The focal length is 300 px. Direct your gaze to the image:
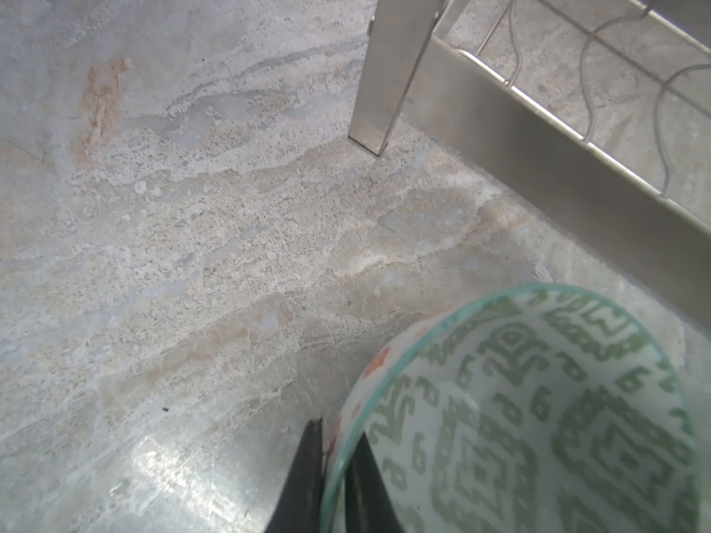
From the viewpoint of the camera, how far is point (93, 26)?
0.148 m

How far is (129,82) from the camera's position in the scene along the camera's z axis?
145 millimetres

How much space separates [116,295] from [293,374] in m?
0.086

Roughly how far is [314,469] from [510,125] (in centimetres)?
10.8

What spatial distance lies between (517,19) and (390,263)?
17.0cm

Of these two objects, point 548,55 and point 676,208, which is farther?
point 548,55

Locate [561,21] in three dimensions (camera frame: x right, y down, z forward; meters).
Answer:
(0.129, -0.144, 0.198)

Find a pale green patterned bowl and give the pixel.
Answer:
(531, 415)

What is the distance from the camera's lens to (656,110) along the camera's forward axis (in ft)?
0.638

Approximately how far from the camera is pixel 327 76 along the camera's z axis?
0.164m

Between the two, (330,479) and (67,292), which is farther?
(67,292)

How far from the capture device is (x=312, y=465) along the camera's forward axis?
0.069m

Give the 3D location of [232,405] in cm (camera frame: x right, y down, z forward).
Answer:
(-5.4, 5.6, 12.6)

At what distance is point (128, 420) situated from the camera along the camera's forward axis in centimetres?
11.8

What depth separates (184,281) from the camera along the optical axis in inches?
5.20

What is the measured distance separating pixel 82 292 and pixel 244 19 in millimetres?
157

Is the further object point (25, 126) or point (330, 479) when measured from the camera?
point (25, 126)

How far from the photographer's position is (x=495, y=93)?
93 millimetres
